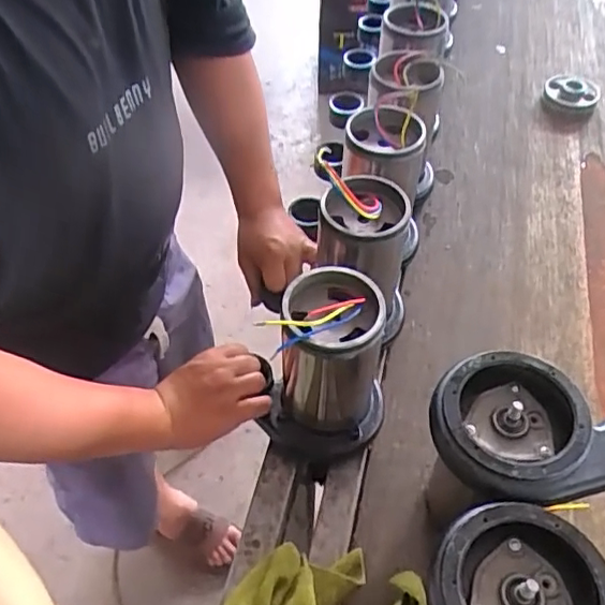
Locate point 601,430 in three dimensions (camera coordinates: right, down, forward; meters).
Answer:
(0.225, 0.097, 0.466)

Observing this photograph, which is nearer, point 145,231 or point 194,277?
point 145,231

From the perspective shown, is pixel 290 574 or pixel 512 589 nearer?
pixel 512 589

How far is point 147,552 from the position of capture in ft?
4.405

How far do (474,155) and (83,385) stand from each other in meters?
0.729

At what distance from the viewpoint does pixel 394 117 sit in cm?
75.2

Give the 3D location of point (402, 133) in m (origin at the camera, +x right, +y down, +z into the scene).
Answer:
(0.115, -0.194, 0.711)

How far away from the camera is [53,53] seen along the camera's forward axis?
462mm

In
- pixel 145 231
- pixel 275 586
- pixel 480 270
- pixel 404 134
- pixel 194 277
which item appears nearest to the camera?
pixel 275 586

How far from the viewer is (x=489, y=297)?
0.793 meters

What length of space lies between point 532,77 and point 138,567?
1278 millimetres

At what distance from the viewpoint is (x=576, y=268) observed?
83.5 cm

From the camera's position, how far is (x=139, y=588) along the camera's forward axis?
4.328ft

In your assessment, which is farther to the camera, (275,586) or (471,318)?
(471,318)

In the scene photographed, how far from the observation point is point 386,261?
2.026 ft

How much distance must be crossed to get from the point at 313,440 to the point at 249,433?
0.948 metres

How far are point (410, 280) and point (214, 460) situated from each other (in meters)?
0.882

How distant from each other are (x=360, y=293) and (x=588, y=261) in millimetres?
444

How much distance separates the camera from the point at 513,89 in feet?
3.716

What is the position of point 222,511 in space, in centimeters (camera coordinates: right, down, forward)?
(-18.6, 48.5, 143.6)

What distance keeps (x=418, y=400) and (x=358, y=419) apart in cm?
8.9

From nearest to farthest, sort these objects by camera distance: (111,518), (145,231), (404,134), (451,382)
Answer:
1. (451,382)
2. (145,231)
3. (404,134)
4. (111,518)

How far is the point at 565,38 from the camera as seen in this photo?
50.29 inches
